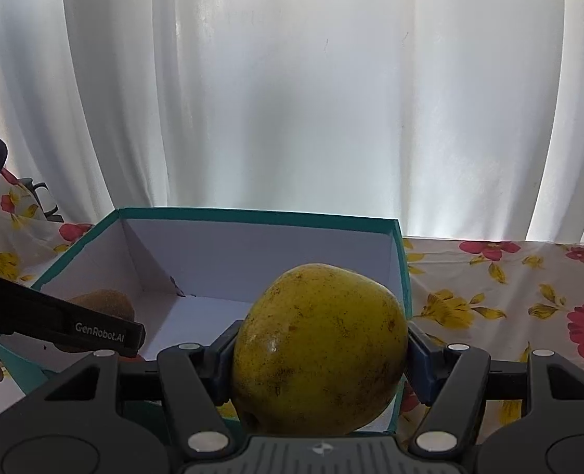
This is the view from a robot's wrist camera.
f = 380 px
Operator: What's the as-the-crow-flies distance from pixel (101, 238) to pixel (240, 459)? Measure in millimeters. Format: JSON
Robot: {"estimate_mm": 357}
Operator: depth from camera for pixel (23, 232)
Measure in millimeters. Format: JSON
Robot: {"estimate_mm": 472}
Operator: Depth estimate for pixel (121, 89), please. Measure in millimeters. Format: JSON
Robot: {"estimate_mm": 441}
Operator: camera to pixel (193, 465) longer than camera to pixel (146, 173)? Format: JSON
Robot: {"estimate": false}
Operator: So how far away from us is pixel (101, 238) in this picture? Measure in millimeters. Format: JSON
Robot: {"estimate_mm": 357}
